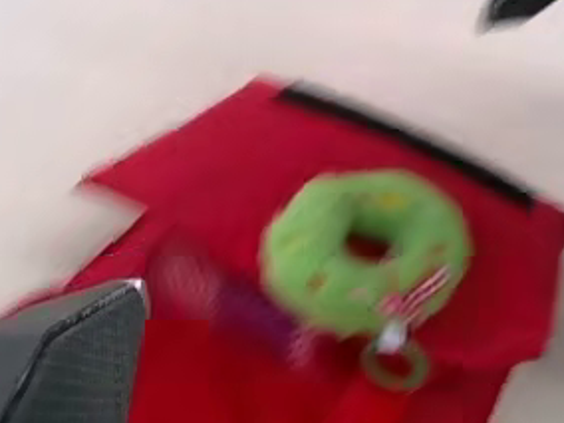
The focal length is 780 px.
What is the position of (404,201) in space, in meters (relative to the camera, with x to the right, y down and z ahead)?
(0.045, -0.003, 0.282)

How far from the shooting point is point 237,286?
0.974 feet

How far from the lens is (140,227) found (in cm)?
31.9

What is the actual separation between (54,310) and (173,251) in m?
0.221

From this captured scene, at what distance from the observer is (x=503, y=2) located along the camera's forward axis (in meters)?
0.282

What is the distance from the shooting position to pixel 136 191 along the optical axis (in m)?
0.305

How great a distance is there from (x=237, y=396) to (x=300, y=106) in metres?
0.149

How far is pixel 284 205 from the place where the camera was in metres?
0.308

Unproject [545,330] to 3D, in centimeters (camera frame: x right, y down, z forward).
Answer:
(9.6, 4.4, 27.6)

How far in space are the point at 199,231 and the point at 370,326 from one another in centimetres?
7.7

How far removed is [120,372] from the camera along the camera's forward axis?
0.310ft

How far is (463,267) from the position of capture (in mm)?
273

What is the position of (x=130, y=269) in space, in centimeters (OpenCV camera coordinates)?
(-5.8, 2.3, 30.6)

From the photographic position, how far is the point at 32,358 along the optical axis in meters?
0.073

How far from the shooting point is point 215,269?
299 mm
